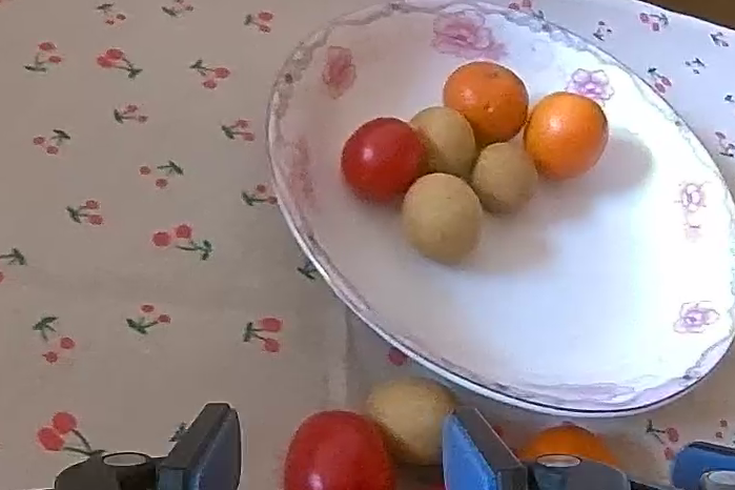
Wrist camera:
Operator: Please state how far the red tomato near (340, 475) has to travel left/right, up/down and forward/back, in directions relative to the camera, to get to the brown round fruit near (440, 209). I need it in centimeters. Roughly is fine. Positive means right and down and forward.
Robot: [+3, -7, +6]
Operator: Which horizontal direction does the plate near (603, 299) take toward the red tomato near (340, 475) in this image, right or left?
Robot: left
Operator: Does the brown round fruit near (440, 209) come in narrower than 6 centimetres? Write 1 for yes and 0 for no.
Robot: 1
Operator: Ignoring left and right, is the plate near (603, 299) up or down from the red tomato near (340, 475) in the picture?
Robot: up
